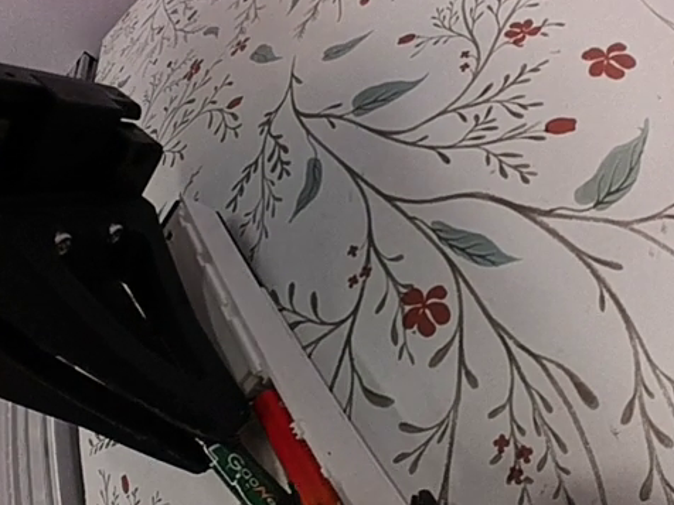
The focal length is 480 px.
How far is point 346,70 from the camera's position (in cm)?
19.6

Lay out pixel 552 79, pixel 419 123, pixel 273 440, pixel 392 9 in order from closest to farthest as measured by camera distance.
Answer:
1. pixel 273 440
2. pixel 552 79
3. pixel 419 123
4. pixel 392 9

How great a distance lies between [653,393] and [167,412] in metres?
0.110

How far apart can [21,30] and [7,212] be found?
64.9 cm

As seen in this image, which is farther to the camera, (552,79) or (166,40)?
(166,40)

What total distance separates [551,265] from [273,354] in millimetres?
78

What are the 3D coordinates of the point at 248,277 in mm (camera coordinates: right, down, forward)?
(-30, 8, 160)

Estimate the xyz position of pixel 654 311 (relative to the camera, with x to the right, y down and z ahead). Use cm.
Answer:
(7.3, 1.3, 9.4)

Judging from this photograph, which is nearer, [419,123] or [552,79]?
[552,79]

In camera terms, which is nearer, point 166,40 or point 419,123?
point 419,123

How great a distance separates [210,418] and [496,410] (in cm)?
6.8

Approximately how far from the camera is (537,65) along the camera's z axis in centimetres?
14.0

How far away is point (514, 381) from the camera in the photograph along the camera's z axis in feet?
0.354

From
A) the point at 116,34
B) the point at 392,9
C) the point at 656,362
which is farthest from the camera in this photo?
the point at 116,34

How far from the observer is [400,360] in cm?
12.8

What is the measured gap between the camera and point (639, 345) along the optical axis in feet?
0.306

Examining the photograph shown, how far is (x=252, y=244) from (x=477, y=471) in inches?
4.64

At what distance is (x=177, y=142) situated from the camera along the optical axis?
0.262 metres

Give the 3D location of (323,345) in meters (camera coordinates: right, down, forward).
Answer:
(-0.004, 0.028, 0.145)

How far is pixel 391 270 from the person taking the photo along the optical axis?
0.466 ft

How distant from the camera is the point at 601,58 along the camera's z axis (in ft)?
0.416

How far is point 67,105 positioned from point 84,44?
0.629m

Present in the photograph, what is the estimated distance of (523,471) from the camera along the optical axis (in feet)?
0.319
